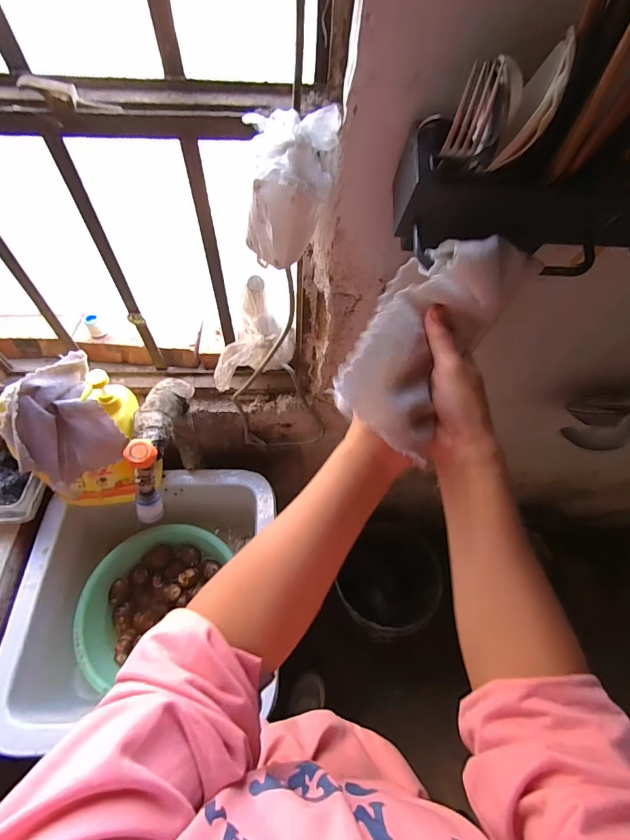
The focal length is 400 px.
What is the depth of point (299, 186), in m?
0.360
